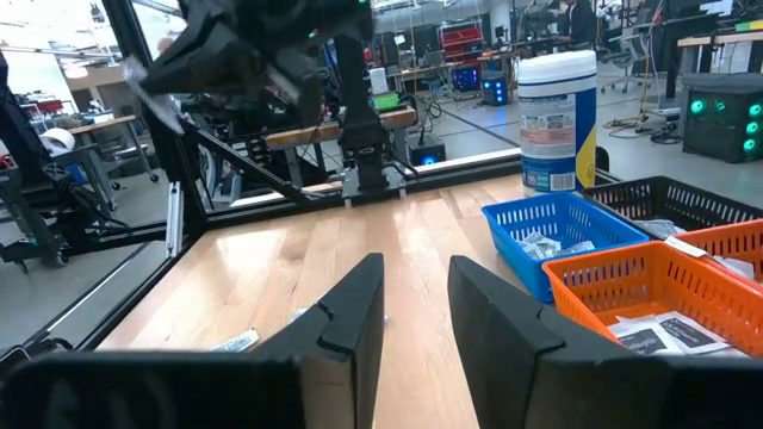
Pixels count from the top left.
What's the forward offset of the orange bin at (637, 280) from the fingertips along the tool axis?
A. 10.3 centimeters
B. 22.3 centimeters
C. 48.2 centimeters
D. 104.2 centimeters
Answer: B. 22.3 centimeters
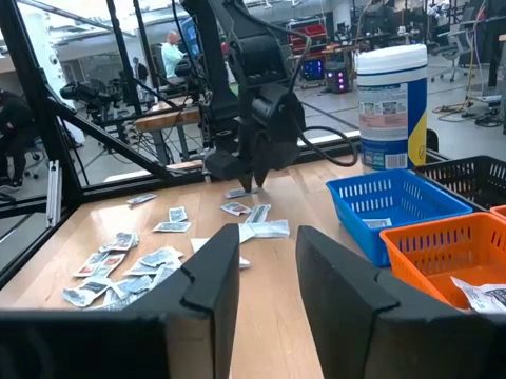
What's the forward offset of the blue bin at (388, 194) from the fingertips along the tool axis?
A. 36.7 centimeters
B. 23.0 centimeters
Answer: A. 36.7 centimeters
